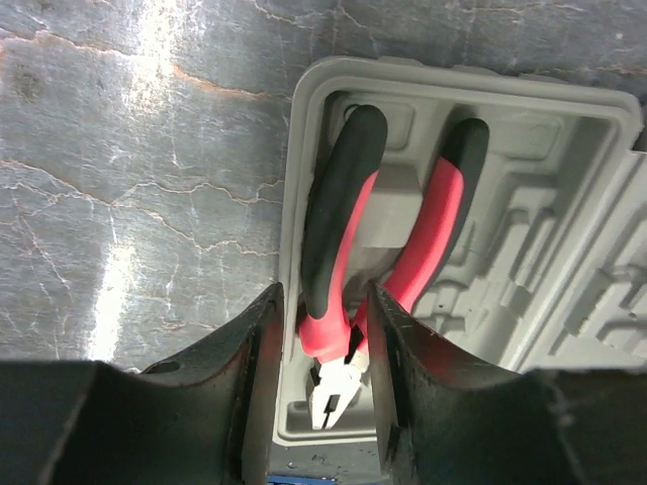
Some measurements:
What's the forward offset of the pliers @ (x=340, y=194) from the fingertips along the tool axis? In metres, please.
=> 0.020 metres
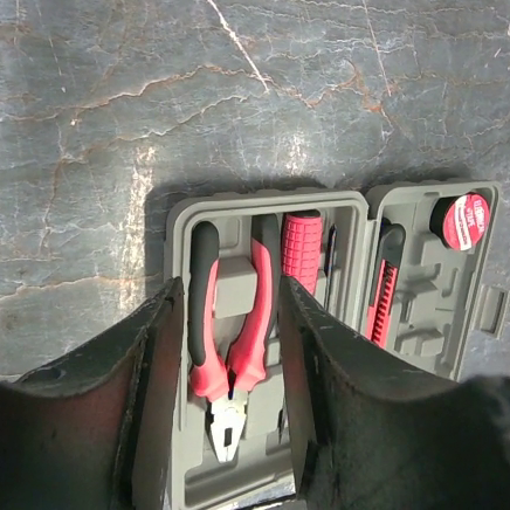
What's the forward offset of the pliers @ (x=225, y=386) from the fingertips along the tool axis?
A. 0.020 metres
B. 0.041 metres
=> A. 0.020 metres
